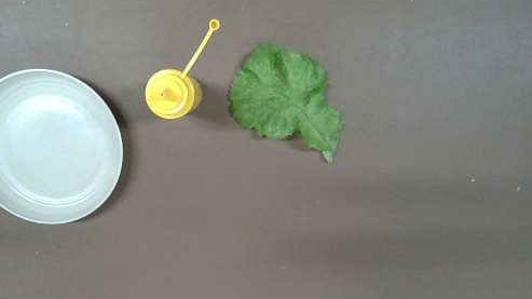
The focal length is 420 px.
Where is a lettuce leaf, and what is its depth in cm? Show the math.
Position in the image: (278, 87)
Edge pixels: (235, 77), (341, 117)
Span in the image = sqrt((341 - 235)**2 + (117 - 77)**2) = 113 px
Actual span ~ 14.5 cm
Distance from the camera = focal length * actual span / span in the image = 420 * 14.5 / 113 = 53.9 cm
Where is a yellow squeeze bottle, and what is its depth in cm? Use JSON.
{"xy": [173, 93], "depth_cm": 38.9}
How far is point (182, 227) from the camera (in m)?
0.572
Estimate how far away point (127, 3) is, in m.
0.518
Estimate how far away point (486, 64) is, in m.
0.530
